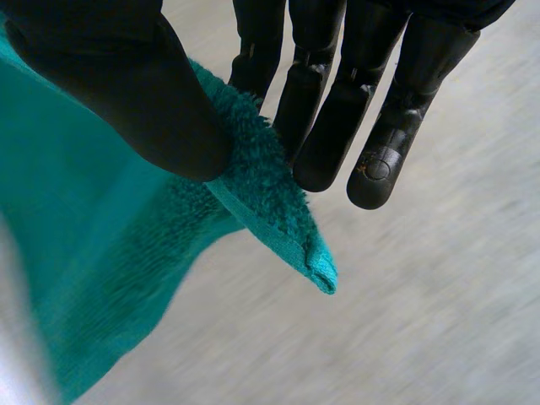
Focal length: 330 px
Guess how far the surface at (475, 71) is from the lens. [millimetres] approx. 698 mm
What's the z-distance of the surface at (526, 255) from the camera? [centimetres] approx. 60.9 cm
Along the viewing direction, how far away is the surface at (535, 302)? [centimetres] approx. 58.8 cm
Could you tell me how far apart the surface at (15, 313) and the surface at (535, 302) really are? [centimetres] approx. 87.8 cm
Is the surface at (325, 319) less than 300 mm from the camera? no
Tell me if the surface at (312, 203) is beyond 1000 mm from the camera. no
